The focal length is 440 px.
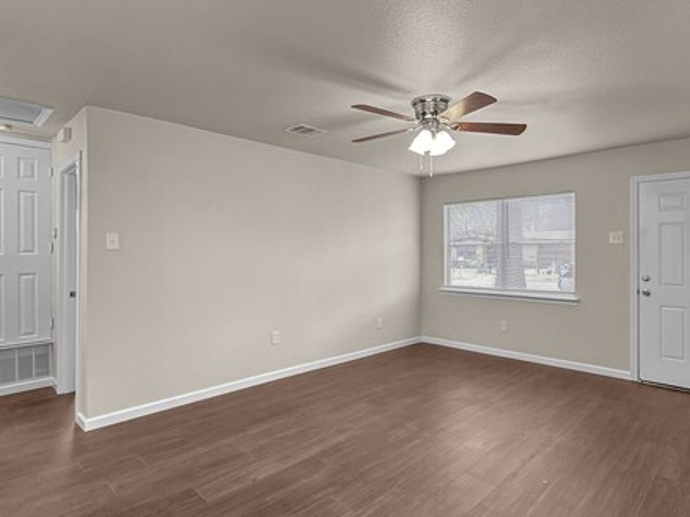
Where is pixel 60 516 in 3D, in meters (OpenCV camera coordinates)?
(-1.46, 1.33, 2.30)

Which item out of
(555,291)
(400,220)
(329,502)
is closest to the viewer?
(329,502)

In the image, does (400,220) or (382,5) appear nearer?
(382,5)

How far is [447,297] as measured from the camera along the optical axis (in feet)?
20.2

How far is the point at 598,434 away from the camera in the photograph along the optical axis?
3.18 metres

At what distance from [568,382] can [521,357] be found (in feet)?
2.94

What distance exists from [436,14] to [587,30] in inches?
30.8

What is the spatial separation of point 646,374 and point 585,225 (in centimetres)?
165

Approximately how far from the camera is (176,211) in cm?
387

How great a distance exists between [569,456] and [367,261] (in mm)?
3294

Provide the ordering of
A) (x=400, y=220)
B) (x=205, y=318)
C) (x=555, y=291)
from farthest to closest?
(x=400, y=220)
(x=555, y=291)
(x=205, y=318)

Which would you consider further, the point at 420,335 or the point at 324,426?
the point at 420,335

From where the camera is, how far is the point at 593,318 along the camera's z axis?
187 inches

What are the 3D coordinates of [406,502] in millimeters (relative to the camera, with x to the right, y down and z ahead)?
(336, 1320, 2371)

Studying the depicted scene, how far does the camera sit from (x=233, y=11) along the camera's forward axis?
2.08 metres

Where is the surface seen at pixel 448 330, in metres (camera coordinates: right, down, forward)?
(1.46, 1.01, 6.13)

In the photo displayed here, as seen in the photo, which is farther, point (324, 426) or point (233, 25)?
point (324, 426)

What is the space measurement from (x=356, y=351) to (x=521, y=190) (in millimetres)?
2823

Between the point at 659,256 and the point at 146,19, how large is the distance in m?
4.72

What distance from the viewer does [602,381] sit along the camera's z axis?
447 centimetres

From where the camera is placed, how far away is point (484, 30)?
2.19 metres

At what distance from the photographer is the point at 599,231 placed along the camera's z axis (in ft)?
15.5

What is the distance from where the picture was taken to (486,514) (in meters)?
2.24
